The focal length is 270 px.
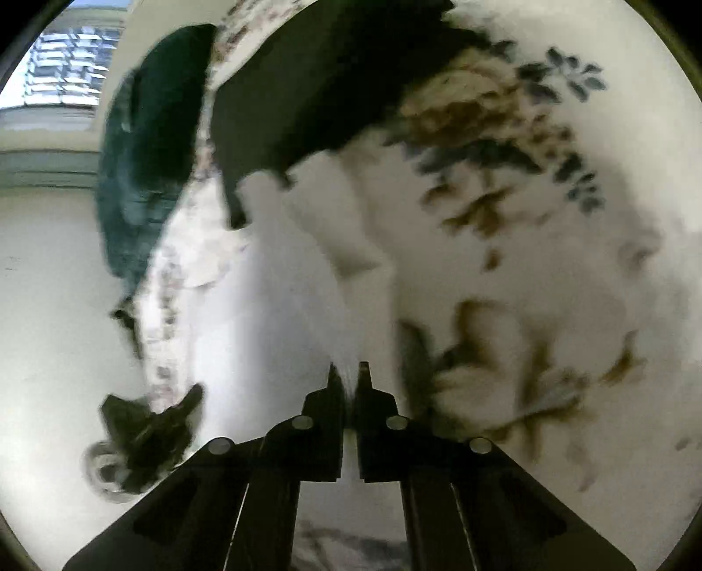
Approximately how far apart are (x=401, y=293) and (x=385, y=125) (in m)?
0.15

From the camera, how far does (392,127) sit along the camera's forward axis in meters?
0.20

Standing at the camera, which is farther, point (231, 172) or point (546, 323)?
point (231, 172)

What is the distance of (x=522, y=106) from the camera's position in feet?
0.40

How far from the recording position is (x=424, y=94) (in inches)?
6.73

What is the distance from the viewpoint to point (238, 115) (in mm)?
273

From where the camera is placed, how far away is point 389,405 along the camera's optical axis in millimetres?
91

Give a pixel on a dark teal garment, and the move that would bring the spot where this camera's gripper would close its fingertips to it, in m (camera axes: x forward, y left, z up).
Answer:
(145, 154), offset (0.284, 0.455, 0.369)

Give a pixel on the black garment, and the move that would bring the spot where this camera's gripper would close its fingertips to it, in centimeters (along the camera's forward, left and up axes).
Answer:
(316, 88), offset (6.5, 2.9, 23.6)

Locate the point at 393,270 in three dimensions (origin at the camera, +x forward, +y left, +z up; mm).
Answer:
(201, -35, 23)

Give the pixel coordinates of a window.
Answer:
(66, 66)

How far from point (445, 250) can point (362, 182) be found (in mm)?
98

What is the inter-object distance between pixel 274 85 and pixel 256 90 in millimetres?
42

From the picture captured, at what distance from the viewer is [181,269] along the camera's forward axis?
0.49 meters

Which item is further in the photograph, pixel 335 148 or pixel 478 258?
pixel 335 148

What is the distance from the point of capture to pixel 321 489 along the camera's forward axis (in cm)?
23.2

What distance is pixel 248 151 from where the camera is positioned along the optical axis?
0.862ft

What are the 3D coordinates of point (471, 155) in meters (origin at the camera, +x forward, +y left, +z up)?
(0.157, -0.089, 0.104)

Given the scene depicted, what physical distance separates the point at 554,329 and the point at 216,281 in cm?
40.0

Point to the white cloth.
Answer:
(299, 286)

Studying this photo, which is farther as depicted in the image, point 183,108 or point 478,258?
point 183,108
